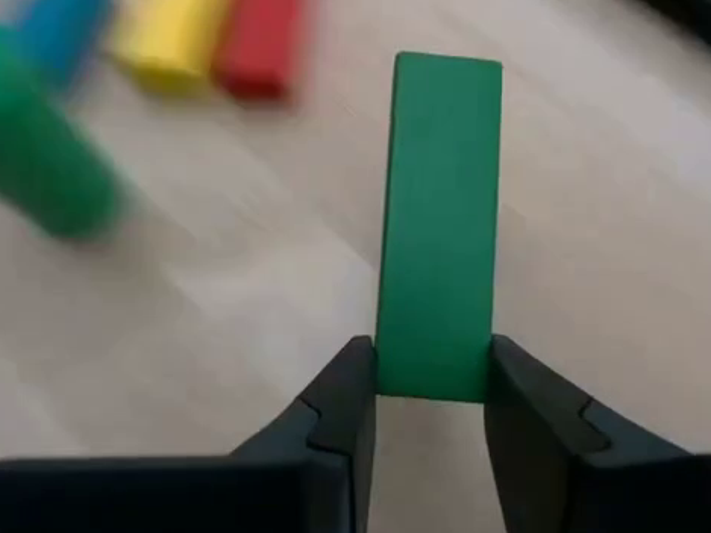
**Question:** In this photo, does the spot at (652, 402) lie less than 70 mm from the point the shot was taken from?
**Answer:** No

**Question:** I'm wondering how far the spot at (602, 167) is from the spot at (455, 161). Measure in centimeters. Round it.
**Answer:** 9 cm

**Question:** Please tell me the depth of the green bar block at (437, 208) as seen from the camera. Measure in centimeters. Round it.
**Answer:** 10 cm

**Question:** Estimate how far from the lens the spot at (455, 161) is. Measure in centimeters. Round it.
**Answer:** 10 cm

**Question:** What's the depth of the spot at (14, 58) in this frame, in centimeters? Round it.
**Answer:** 11 cm

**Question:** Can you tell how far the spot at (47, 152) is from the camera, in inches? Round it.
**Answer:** 5 in

